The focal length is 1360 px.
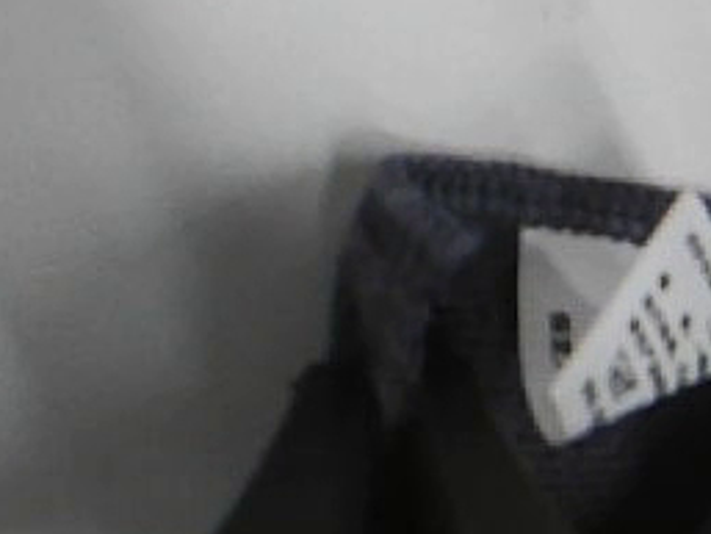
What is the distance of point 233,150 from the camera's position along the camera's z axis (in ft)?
0.413

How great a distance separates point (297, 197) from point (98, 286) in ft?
0.066

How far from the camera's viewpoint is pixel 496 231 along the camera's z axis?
0.437 ft

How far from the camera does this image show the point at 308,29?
12.6 cm

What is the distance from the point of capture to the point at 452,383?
0.113m

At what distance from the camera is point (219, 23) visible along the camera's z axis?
123 millimetres

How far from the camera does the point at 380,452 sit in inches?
4.09

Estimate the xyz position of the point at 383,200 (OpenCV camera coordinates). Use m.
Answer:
(0.003, -0.006, 0.129)

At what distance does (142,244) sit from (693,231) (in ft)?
0.183

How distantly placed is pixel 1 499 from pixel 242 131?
0.038 m

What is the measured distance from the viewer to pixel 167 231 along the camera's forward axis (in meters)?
0.125

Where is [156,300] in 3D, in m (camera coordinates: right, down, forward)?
(-0.018, 0.003, 0.126)

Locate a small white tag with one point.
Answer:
(640, 311)

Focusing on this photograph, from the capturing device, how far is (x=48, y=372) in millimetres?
123
